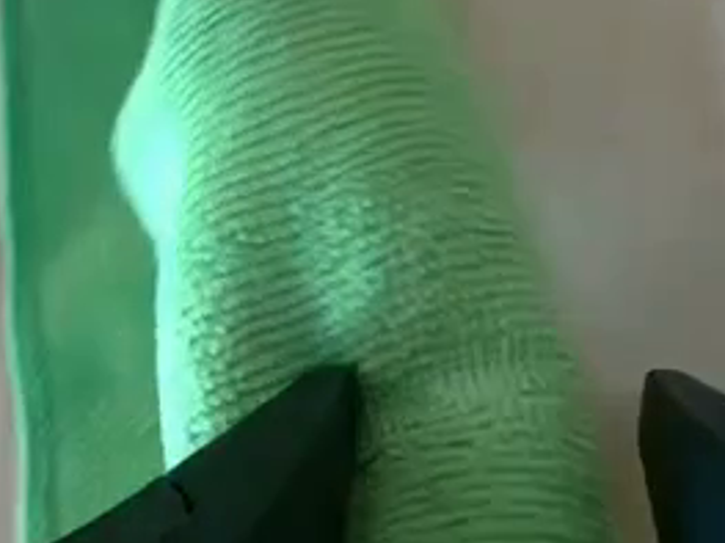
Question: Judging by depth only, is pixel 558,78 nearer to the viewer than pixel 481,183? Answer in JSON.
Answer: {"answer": false}

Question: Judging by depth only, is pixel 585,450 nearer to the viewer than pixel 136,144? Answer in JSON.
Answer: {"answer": true}

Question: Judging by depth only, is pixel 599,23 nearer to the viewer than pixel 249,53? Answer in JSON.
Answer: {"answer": false}

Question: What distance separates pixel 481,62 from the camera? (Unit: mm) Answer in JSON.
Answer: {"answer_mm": 153}

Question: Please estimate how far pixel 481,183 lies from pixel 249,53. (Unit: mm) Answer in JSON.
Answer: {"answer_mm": 37}

